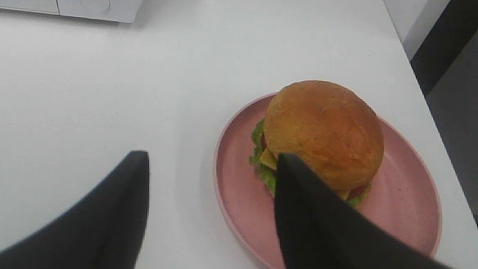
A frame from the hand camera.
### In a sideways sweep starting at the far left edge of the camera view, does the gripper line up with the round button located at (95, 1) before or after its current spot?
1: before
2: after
1

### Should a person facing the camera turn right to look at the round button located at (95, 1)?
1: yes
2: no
1

